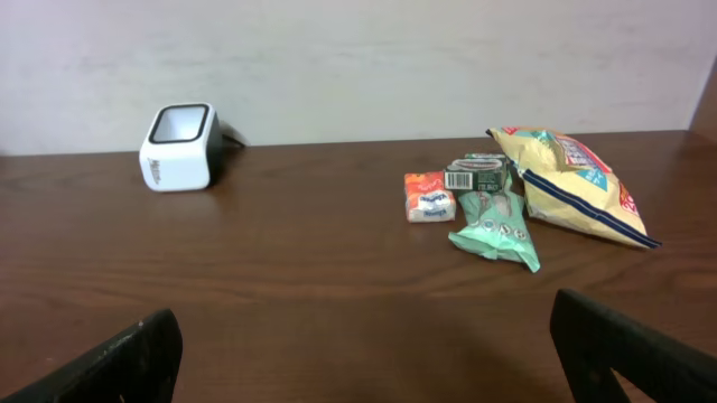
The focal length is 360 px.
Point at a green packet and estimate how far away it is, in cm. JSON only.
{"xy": [494, 236], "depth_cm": 33.8}
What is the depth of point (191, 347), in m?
0.28
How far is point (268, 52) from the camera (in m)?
0.53
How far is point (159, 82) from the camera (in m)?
0.55
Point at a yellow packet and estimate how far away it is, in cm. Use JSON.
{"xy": [578, 197], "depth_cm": 34.7}
